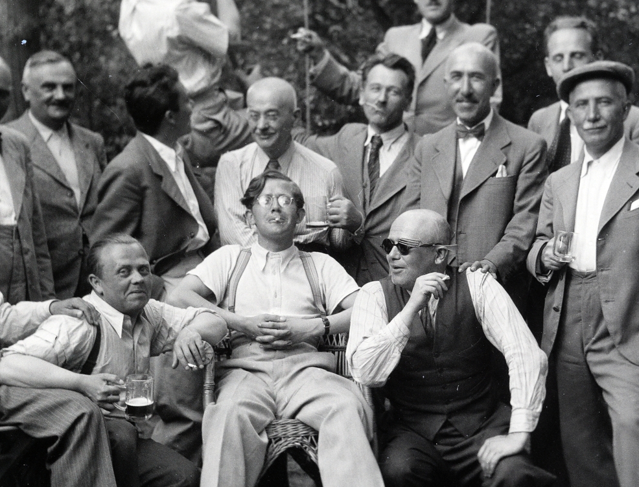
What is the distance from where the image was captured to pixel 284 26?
41.2 ft

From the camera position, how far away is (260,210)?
509cm

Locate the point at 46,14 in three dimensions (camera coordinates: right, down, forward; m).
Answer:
(-2.77, -2.33, 12.01)

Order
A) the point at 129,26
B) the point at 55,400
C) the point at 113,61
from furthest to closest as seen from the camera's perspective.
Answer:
the point at 113,61 → the point at 129,26 → the point at 55,400

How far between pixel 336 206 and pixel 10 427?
1841mm

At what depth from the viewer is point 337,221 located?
18.3ft

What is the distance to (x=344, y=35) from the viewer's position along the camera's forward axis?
41.4ft

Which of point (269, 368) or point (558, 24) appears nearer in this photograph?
point (269, 368)

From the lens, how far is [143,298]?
487 centimetres

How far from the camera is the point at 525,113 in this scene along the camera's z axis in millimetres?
12916

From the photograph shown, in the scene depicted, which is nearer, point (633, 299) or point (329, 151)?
point (633, 299)

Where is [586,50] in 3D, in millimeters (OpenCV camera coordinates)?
(1348, -975, 5894)

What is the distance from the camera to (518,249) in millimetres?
5302

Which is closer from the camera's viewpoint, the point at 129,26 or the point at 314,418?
the point at 314,418

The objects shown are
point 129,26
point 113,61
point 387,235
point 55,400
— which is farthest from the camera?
point 113,61

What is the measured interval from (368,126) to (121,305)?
5.74 ft

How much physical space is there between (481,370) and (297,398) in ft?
2.71

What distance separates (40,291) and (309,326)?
147cm

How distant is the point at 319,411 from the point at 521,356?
86 centimetres

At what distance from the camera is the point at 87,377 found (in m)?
4.68

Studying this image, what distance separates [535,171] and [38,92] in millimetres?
2561

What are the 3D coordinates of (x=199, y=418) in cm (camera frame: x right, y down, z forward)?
(-53, 78, 524)

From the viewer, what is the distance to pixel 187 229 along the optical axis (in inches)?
228
